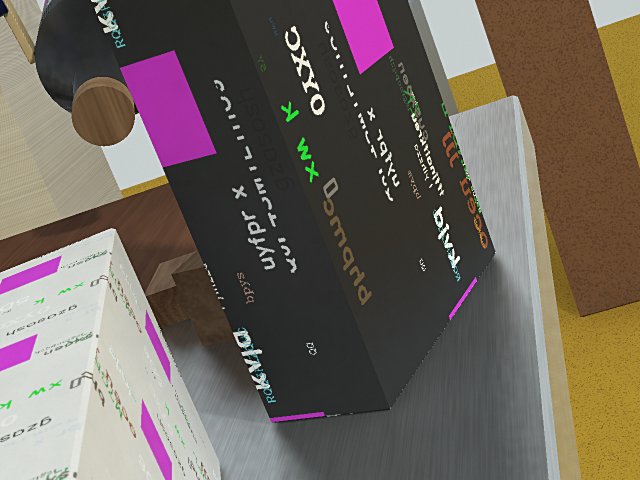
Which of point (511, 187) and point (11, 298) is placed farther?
point (511, 187)

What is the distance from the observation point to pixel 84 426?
17.8 centimetres

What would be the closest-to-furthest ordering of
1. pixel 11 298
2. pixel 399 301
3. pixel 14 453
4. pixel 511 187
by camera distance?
pixel 14 453, pixel 11 298, pixel 399 301, pixel 511 187

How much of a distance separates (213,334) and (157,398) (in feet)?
0.477

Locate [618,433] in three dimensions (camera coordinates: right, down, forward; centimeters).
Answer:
(46.2, 29.9, 185.5)

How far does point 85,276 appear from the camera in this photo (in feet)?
0.847

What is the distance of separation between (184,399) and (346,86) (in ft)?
0.301

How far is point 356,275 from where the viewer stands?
11.93 inches

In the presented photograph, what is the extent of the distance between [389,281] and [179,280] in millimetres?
102

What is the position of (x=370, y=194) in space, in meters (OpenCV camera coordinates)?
(0.013, -0.012, 0.317)

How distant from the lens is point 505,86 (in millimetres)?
2153

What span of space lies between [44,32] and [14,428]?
0.509 m

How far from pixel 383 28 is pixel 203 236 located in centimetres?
8.3

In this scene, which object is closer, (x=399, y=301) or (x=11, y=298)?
(x=11, y=298)

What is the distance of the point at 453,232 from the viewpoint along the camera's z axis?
1.172ft

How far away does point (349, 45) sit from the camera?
321 millimetres

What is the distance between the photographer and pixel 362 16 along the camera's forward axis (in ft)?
1.086

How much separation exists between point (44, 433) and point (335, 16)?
17.0cm

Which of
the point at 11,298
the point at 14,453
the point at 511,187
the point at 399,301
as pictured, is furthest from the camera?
the point at 511,187

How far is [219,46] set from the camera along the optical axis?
0.281m

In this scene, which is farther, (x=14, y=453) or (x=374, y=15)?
(x=374, y=15)

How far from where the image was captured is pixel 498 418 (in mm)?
282

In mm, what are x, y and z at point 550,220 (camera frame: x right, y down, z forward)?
(429, -36, 2228)
